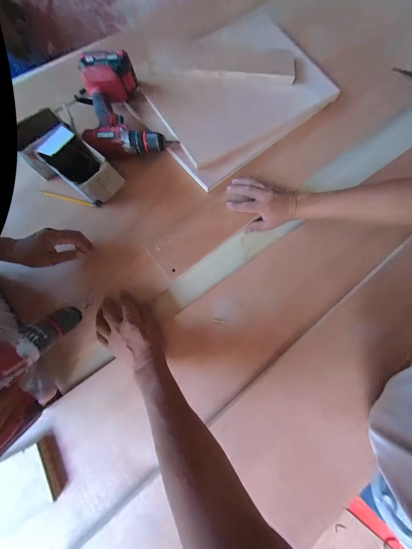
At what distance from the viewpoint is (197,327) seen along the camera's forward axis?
40.8 centimetres

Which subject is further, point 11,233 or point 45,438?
point 11,233

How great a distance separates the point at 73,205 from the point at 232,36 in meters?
0.671

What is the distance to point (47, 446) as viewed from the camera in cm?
34.4

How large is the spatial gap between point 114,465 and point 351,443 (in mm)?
479

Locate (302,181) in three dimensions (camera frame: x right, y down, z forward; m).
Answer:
(0.339, -0.325, 0.648)

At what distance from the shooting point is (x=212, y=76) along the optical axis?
498 millimetres

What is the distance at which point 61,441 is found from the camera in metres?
0.354

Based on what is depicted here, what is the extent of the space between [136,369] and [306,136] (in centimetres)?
78.6

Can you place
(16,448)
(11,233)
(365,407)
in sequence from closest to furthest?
(16,448) → (365,407) → (11,233)

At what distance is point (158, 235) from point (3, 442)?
42.6cm

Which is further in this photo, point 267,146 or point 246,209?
point 267,146

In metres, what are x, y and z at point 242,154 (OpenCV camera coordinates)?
(0.095, -0.316, 0.486)

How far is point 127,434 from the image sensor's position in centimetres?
35.9

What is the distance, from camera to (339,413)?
1.309ft

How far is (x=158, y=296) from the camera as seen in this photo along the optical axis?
422 mm

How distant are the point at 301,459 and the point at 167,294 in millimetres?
436

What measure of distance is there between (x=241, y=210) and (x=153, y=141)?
0.278 meters

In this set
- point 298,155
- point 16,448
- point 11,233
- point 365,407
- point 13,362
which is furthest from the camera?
point 298,155

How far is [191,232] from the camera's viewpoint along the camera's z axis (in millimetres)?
451

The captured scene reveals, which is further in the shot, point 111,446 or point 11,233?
point 11,233

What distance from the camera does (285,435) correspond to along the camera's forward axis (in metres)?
0.388

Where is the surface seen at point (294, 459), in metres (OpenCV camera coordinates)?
(0.180, 0.375, 0.374)
